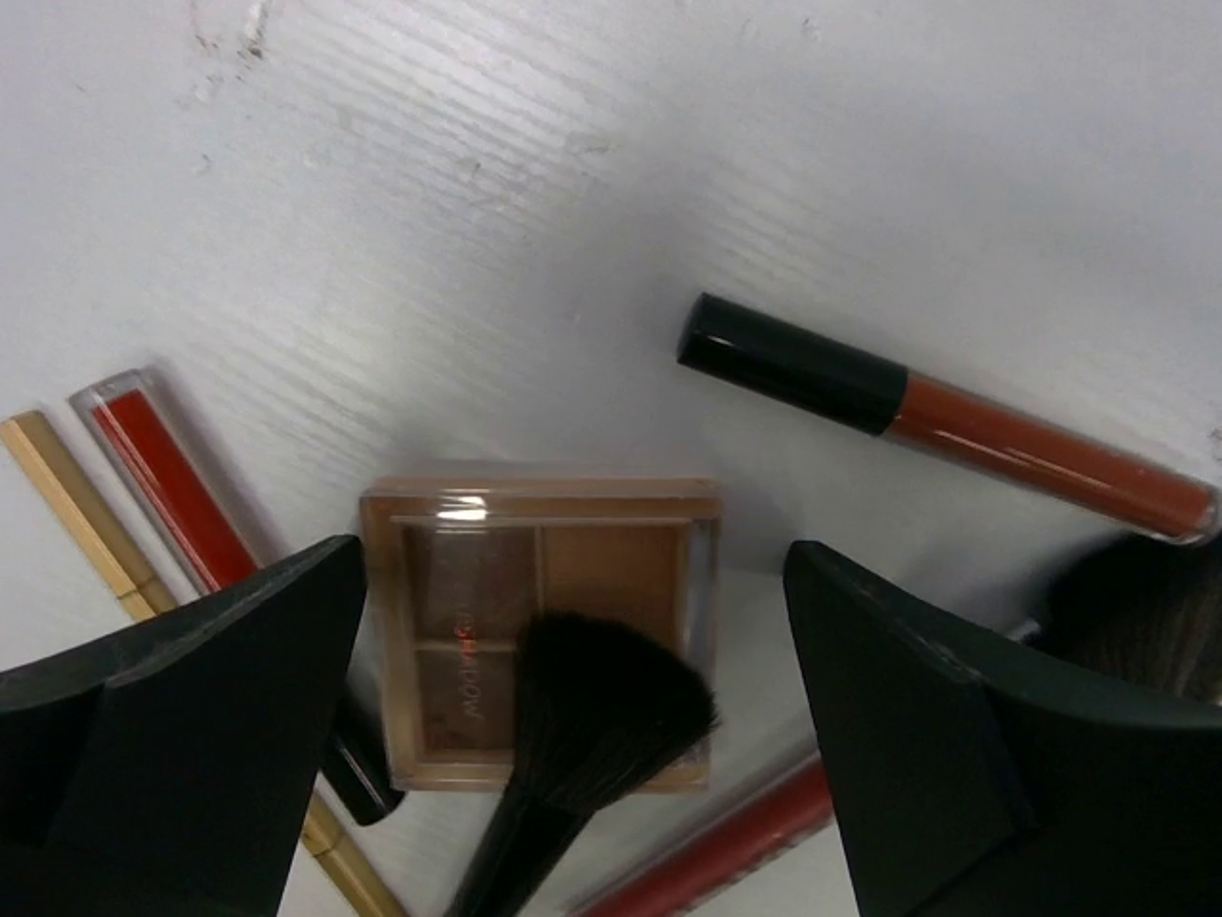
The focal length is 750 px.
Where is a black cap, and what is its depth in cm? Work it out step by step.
Pixel: (793, 363)
Endpoints: (686, 324), (898, 405)
Size in the image = sqrt((898 - 686)^2 + (405 - 324)^2) = 227 px
Real size: about 3.9 cm
Distance from the camera = focal length * real size / size in the image = 750 * 3.9 / 227 = 12.9 cm
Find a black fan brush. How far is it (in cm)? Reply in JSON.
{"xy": [590, 717], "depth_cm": 13.6}
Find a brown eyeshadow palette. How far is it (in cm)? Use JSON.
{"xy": [611, 570], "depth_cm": 14.3}
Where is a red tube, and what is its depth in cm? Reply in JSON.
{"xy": [163, 476], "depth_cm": 13.7}
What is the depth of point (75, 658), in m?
0.09
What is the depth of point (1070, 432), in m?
0.14
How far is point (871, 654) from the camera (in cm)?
10.5
